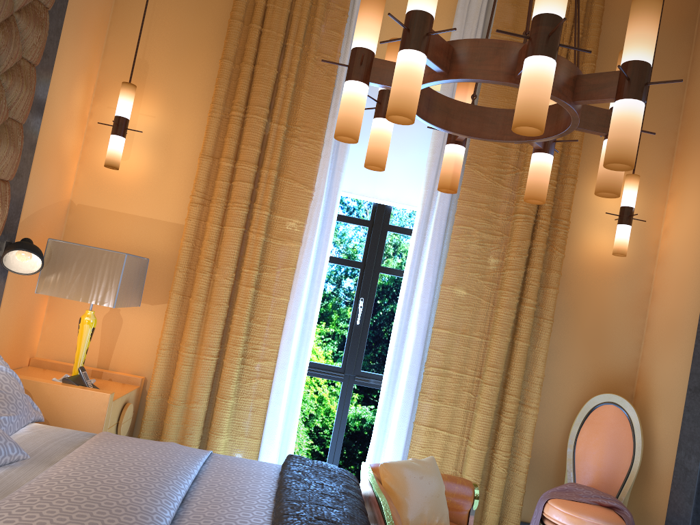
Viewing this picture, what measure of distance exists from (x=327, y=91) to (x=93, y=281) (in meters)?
1.84

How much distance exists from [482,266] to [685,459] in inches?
62.4

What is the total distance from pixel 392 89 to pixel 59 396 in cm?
245

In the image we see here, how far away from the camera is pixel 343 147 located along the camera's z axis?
3922mm

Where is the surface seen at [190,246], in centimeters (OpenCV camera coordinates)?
(-99, -18, 375)

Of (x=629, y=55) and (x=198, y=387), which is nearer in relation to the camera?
(x=629, y=55)

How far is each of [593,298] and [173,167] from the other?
2932 millimetres

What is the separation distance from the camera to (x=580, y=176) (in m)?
4.14

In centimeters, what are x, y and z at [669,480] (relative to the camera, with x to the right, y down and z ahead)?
(189, 121, 358)

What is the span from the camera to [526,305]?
3855mm

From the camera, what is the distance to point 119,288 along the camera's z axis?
3215 mm

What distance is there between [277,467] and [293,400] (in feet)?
2.96

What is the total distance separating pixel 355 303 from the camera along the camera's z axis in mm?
4245

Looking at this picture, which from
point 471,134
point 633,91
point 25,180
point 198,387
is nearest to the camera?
point 633,91

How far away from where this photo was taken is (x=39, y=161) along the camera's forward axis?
133 inches

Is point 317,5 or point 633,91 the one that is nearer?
point 633,91

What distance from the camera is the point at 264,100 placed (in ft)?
12.4

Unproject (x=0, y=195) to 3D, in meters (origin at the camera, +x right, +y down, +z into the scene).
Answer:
(-1.65, -0.38, 2.86)

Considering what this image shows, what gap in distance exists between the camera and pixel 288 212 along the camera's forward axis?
3.83 meters

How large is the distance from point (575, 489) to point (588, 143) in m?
2.27

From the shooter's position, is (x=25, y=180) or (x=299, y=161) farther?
(x=299, y=161)

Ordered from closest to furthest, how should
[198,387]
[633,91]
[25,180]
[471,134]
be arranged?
[633,91], [471,134], [25,180], [198,387]

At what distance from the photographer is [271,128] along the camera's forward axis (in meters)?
3.80
